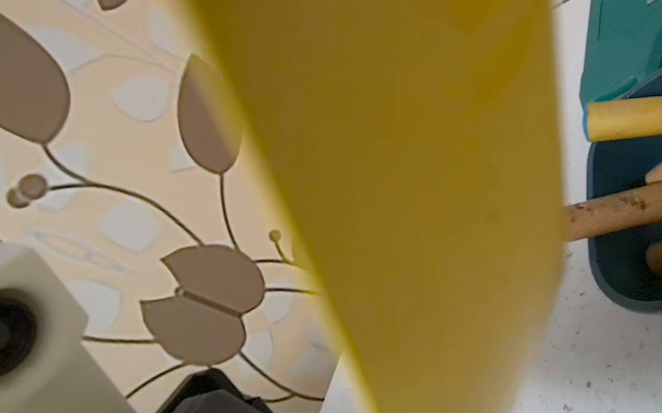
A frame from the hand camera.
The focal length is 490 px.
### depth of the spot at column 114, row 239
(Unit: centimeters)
About 68.8 centimeters from the camera.

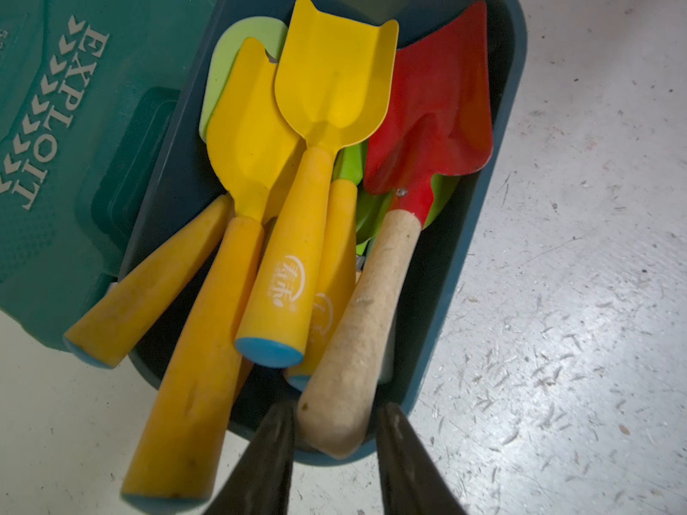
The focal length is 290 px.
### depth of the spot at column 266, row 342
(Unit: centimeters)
About 9.6 centimeters from the camera.

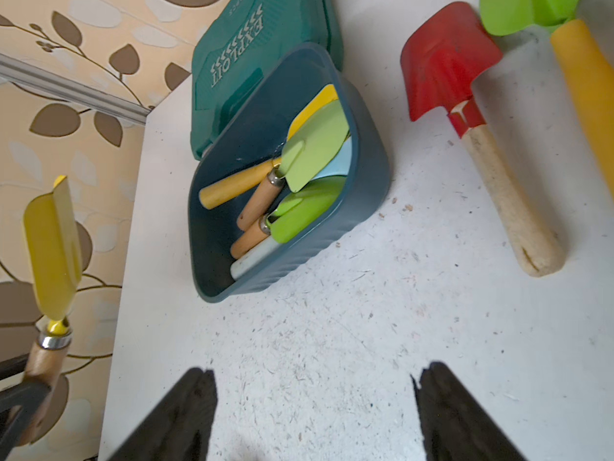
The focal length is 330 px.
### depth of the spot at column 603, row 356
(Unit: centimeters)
About 17.5 centimeters from the camera.

